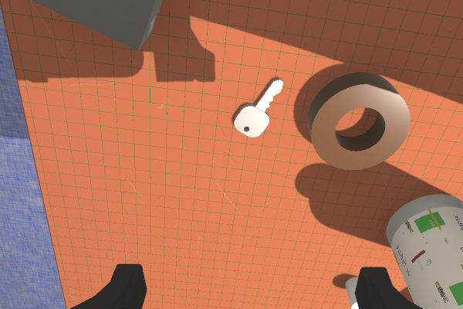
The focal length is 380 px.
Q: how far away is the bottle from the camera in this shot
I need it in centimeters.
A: 25.3 centimetres
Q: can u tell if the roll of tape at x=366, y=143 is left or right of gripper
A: right
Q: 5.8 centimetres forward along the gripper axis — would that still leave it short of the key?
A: yep
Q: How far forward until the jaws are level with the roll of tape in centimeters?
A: 12.2 centimetres
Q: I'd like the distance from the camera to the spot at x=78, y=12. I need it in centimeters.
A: 19.1 centimetres
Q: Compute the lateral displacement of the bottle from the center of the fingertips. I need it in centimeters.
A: right: 12.9 centimetres
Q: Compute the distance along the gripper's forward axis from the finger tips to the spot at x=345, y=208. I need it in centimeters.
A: 13.7 centimetres
